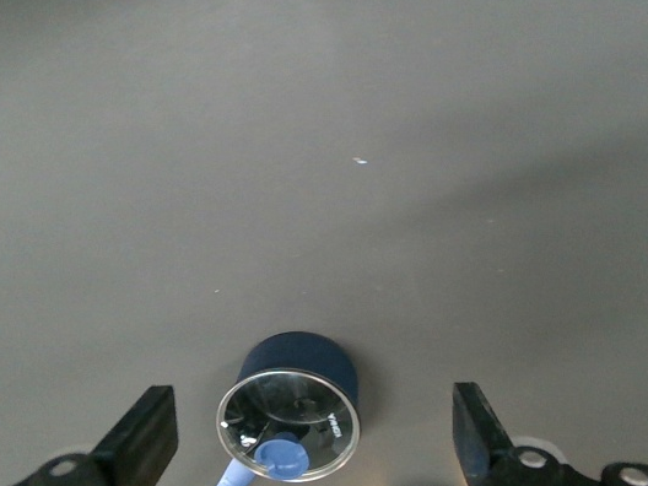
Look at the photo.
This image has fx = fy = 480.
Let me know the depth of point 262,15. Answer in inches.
18.8 inches.
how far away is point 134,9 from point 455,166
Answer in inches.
14.8 inches.
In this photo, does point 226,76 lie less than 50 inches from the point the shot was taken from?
Yes.
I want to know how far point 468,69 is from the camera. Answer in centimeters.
47.8 centimeters.
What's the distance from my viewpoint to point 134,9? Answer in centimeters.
48.8 centimeters.
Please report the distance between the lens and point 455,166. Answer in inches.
20.4 inches.
